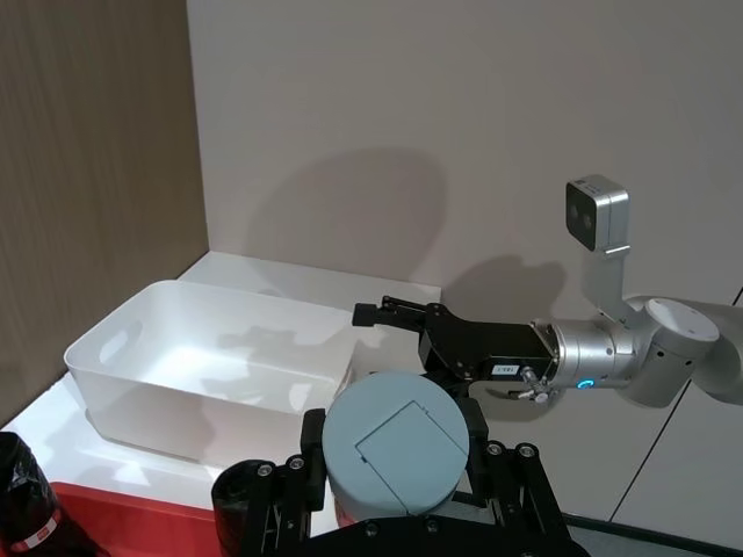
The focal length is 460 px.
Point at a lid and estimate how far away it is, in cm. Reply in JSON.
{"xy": [395, 447], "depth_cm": 15.6}
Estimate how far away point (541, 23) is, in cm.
70.0
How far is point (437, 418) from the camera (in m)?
0.161
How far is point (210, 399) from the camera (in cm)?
45.3
